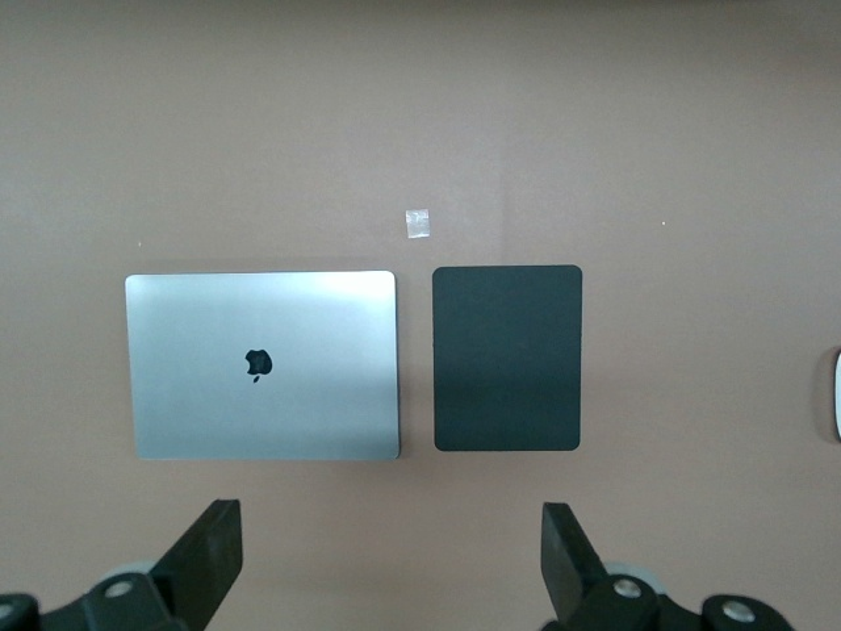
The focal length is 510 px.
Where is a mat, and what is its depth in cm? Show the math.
Position in the image: (507, 358)
Opposite edges: (507, 266), (507, 450)
Apparent size = 450 - 266 = 184 px
Real size ≈ 20.7 cm
Depth = focal length × real size / apparent size = 510 × 20.7 / 184 = 57.4 cm
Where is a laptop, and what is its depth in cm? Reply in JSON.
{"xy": [262, 366], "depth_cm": 56.7}
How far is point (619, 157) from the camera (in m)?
0.543
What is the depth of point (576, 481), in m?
0.576
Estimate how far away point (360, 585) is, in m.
0.598
